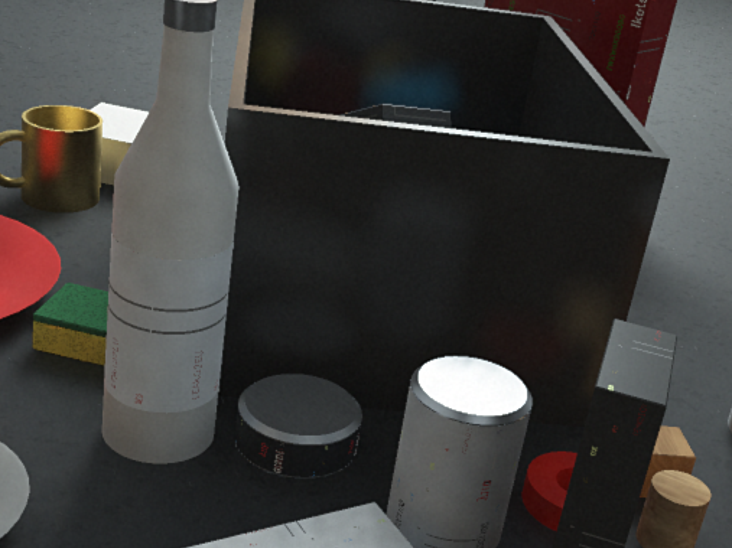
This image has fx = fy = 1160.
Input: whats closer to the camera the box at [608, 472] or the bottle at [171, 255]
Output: The box.
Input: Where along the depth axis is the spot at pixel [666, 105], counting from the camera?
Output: 173.7 cm.
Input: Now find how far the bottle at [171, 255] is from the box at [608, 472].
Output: 28.6 cm.
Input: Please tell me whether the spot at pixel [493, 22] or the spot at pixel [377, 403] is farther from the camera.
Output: The spot at pixel [493, 22].
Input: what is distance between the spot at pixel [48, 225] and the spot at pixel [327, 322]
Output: 36.4 cm.
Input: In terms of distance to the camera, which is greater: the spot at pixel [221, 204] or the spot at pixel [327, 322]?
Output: The spot at pixel [327, 322].
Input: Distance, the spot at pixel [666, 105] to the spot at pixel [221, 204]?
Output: 118.9 cm.
